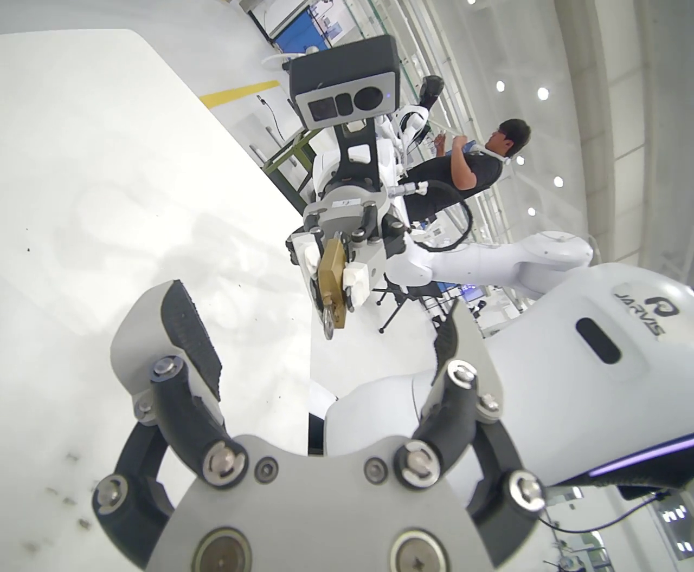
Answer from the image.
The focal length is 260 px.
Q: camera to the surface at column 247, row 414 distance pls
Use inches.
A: 12.5
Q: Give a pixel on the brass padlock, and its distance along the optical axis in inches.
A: column 331, row 273, 5.2 inches
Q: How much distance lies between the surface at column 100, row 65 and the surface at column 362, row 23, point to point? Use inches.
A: 232.6
